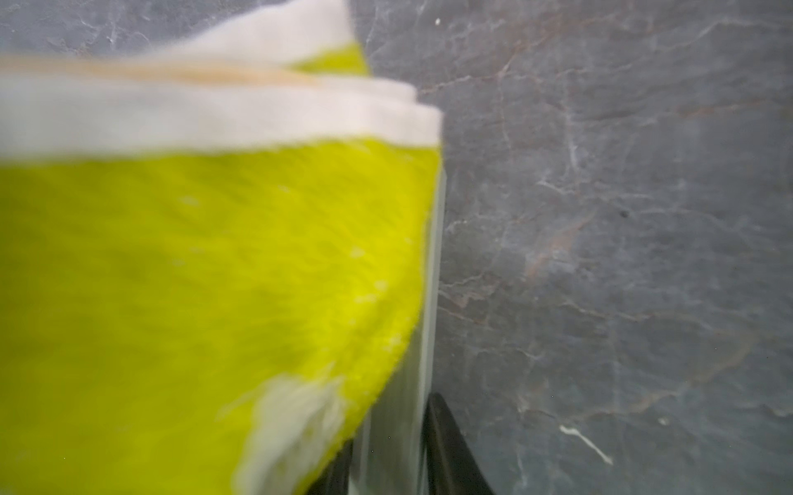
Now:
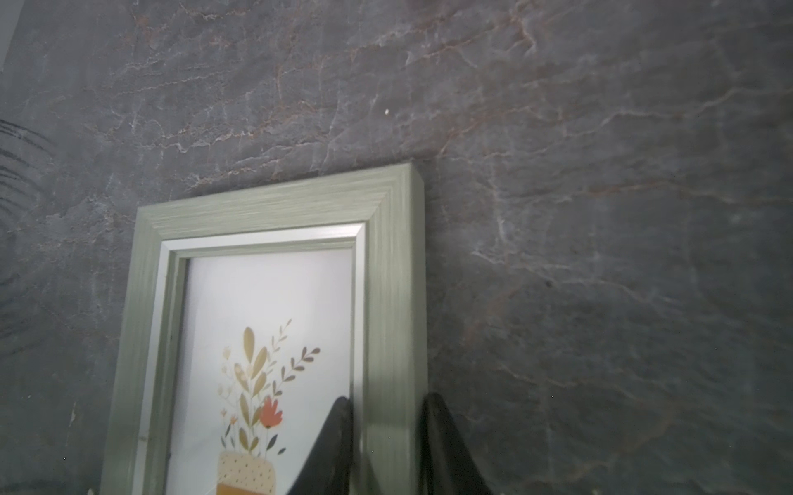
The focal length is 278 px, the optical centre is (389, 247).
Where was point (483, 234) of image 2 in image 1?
[552, 161]
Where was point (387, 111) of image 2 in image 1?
[438, 21]
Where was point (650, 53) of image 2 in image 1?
out of view
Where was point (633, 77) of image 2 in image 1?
out of view
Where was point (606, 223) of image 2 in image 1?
[695, 148]
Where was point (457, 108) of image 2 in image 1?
[525, 17]
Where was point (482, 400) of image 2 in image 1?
[544, 336]
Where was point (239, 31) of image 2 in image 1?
out of view
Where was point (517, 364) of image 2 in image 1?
[584, 298]
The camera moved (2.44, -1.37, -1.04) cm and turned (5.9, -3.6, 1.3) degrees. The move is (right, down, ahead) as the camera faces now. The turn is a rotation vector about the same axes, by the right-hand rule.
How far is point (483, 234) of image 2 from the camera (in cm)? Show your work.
Same point in image 1: (552, 161)
Lens distortion: small
Corrected for the turn = (552, 161) rotated by (-5.9, 3.6, -1.3) degrees = (570, 185)
Shift in x = 570 − 483 = 87 px
Pixels from centre = 570 − 389 = 181 px
Depth = (focal length × move right − pixels from centre × move ahead) ÷ shift = (278 × 2.44 − 181 × (-1.04)) ÷ 87 = (678.32 − (-188.24)) ÷ 87 = 866.56 ÷ 87 = 10.0 cm
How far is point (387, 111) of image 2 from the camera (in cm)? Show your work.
Same point in image 1: (438, 21)
Lens distortion: small, but non-square pixels can throw off triangulation
Estimated depth ≈ 12.1 cm
